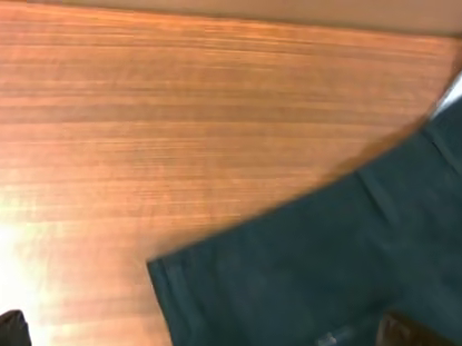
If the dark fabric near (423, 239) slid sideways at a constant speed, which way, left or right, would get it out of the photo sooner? right
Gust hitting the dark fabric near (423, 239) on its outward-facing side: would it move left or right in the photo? left
